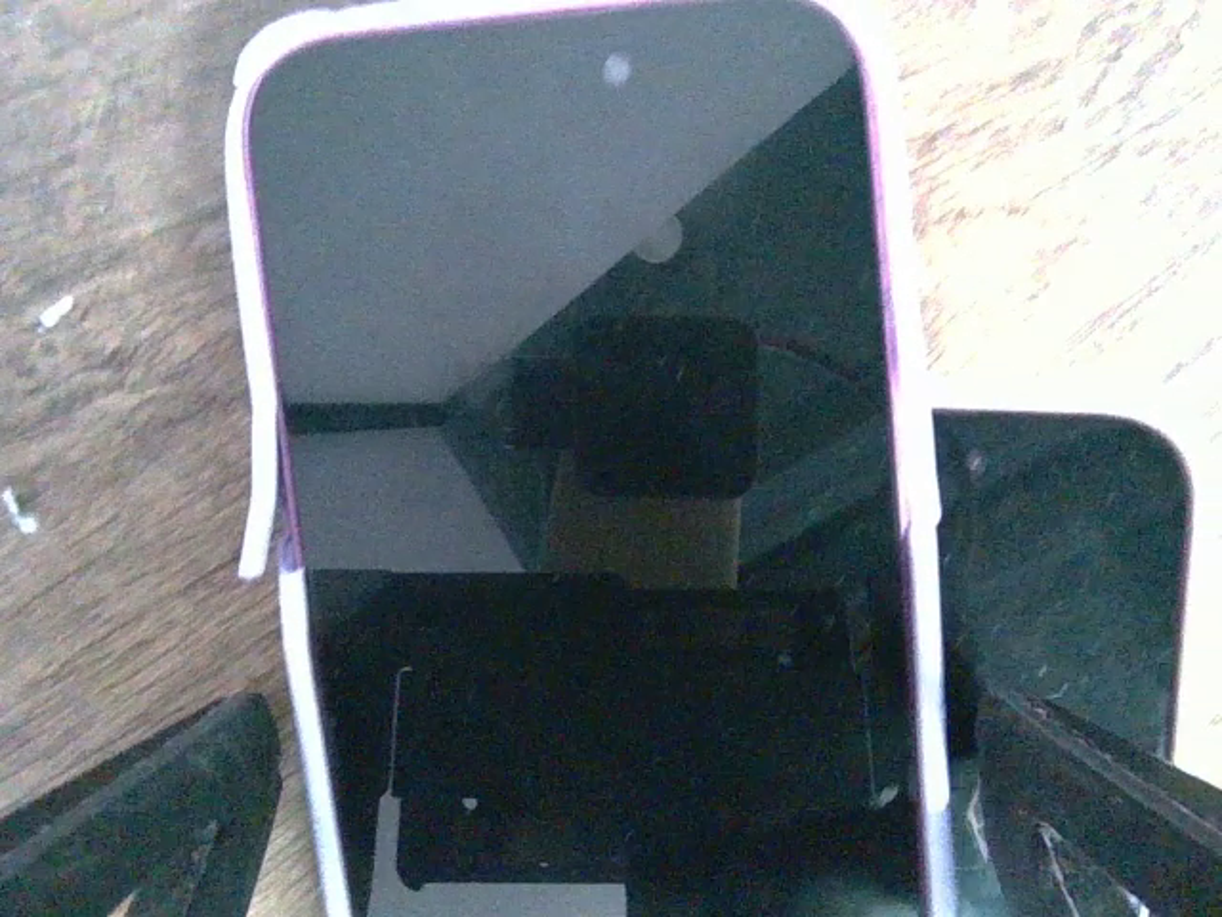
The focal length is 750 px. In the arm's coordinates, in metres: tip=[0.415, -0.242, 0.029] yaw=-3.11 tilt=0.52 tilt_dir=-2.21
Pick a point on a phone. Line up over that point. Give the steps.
Phone: at (592, 428)
Going straight down, the gripper lands at: (623, 737)
Gap right in the image: about -0.003 m
Gap up in the image: about 0.039 m
Image right, in the arm's axes = (cos(yaw), sin(yaw)) = (cos(-3.11), sin(-3.11)) = (-1.000, -0.032)
Image up, in the arm's axes = (-sin(yaw), cos(yaw)) = (0.032, -1.000)
Move = gap right * image right + gap up * image up = -0.003 * (-1.000, -0.032) + 0.039 * (0.032, -1.000) = (0.004, -0.039) m
Goal = tip + move = (0.415, -0.242) + (0.004, -0.039) = (0.419, -0.281) m
Distance to move = sqrt(0.004^2 + (-0.039)^2) = 0.039 m
Lined up before the move (within 0.02 m)? 0.039 >= 0.02, so no
